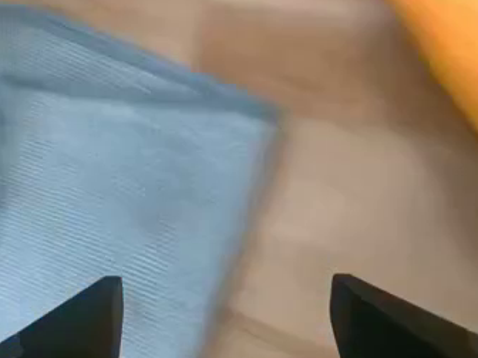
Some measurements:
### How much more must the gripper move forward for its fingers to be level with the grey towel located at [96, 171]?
Approx. 11.0 cm.

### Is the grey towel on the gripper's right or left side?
Left, judging by the image.

